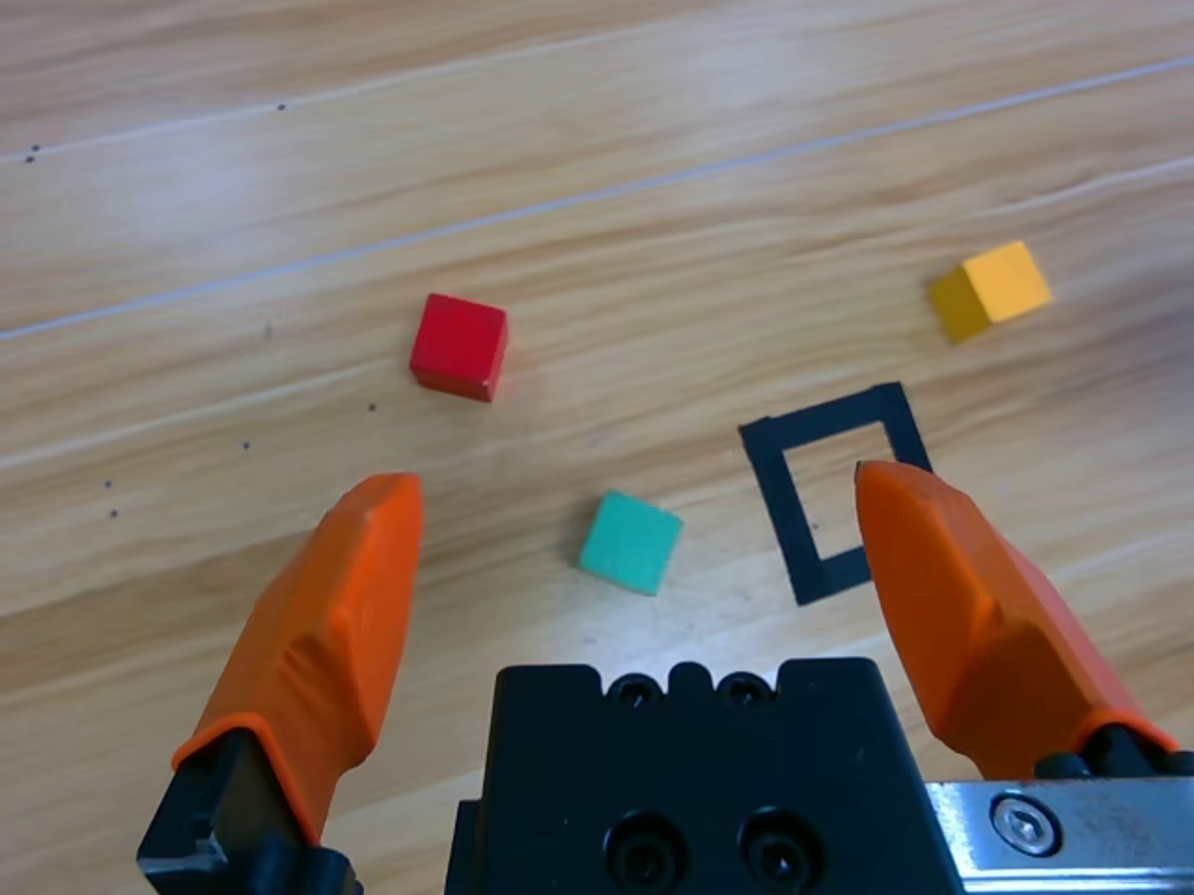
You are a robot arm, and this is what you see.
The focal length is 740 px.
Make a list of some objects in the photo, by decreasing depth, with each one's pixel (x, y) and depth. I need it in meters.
- black square frame: [765, 440]; 0.411 m
- yellow cube: [1000, 284]; 0.398 m
- red cube: [459, 345]; 0.362 m
- green cube: [631, 541]; 0.353 m

